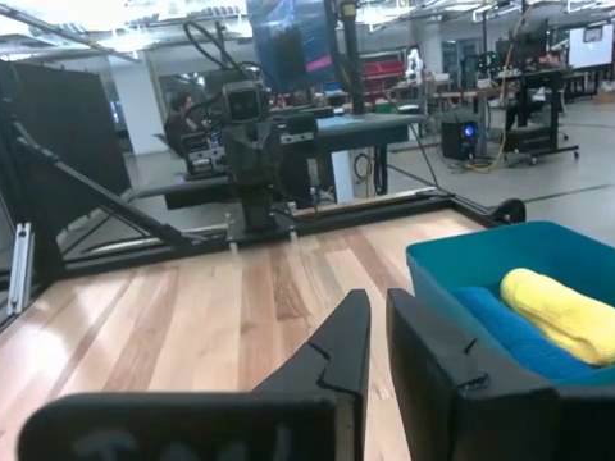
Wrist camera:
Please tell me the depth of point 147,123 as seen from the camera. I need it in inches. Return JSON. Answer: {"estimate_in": 154.2}
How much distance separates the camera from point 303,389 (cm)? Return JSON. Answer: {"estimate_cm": 5.8}
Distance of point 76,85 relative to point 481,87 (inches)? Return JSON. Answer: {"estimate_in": 138.1}
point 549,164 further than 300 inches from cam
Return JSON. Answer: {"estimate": false}
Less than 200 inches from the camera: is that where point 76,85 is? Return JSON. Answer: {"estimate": true}
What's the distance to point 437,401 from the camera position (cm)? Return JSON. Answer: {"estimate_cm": 7.0}
